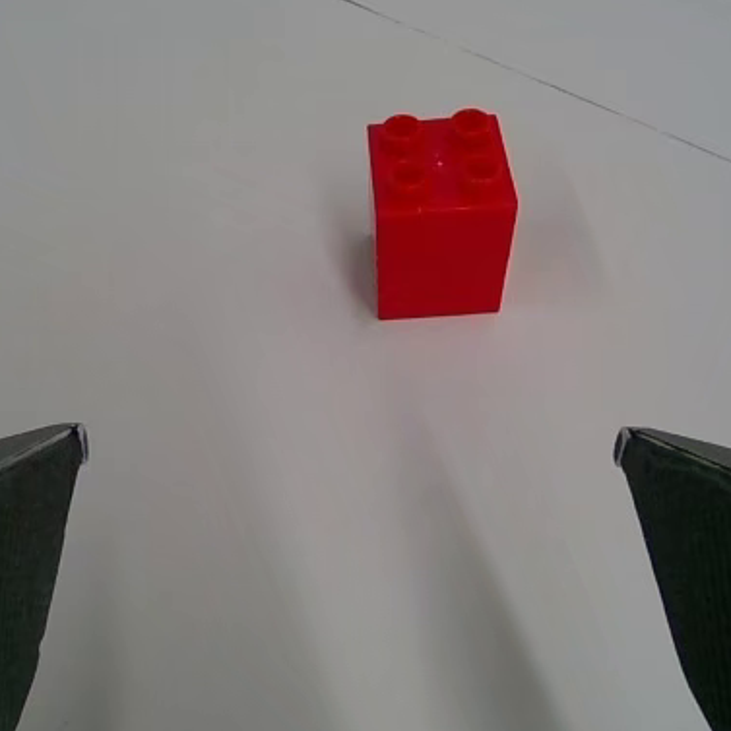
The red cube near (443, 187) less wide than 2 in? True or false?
true

